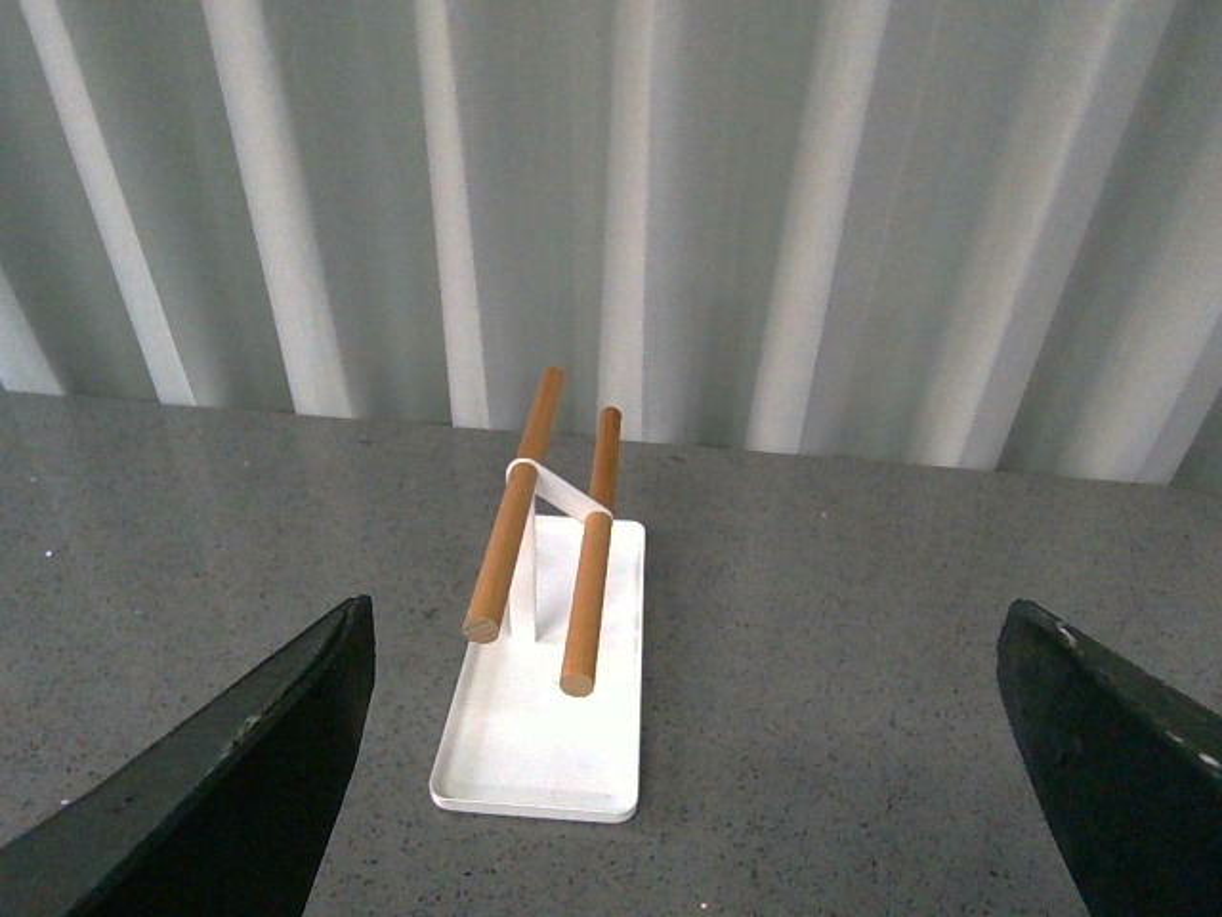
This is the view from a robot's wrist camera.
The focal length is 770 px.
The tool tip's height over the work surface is 11.0 in.
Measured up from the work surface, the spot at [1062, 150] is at 10.9 in.
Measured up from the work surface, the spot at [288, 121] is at 10.6 in.
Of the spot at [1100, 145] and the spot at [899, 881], the spot at [1100, 145] is higher.
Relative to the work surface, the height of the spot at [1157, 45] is 13.6 in.
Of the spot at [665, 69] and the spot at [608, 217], the spot at [608, 217] is lower.
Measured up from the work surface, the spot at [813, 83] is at 12.2 in.
